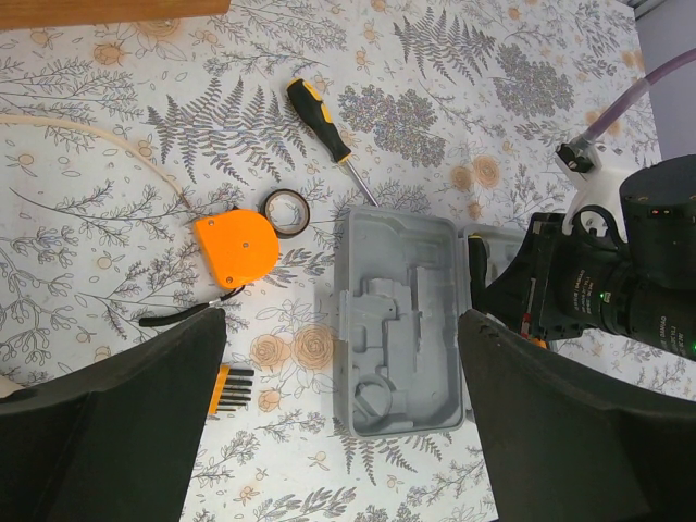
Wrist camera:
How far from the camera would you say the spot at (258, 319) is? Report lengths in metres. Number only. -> 0.348
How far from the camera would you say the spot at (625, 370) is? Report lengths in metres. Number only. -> 0.537
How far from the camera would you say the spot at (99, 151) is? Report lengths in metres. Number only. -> 0.317
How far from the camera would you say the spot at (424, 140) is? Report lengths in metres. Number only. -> 0.457
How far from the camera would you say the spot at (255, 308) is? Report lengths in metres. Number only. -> 0.348
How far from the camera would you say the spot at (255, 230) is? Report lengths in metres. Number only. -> 0.338
